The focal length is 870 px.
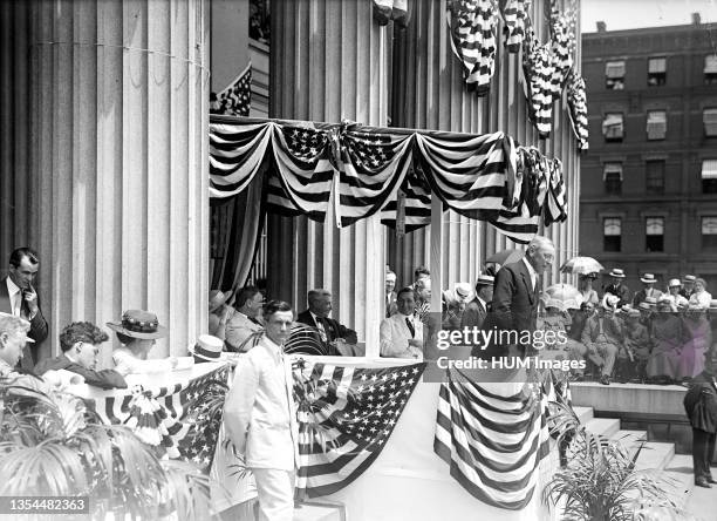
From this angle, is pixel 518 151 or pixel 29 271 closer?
pixel 29 271

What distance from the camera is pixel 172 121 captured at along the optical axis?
25.5 feet

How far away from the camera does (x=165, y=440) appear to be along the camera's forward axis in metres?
6.14

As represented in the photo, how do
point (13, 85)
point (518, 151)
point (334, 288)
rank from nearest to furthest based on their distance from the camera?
point (13, 85)
point (518, 151)
point (334, 288)

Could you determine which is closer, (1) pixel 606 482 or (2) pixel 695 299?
(1) pixel 606 482

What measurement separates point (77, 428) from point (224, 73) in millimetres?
12490

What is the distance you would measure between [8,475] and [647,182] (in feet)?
173

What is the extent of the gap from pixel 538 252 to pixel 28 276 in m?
4.19

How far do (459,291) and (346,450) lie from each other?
17.8ft

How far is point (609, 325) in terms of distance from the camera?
1390cm

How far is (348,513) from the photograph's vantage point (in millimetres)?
7367

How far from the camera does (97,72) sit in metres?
7.43

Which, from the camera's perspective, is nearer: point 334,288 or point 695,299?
point 334,288

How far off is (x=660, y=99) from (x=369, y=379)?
50409 millimetres

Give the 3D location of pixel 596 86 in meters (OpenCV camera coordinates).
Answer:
(14.95, -10.91, 54.88)

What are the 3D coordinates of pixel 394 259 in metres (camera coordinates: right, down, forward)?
(0.68, -0.01, 16.56)

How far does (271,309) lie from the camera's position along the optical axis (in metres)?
5.91

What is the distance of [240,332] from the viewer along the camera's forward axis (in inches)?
347

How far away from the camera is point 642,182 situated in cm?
5284

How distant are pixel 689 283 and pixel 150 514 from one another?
47.9 ft

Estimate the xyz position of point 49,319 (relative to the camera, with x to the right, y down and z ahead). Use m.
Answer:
(-2.59, 0.50, 7.35)

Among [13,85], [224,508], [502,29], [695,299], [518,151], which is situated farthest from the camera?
[502,29]

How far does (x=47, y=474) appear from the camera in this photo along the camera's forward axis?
3.76 meters
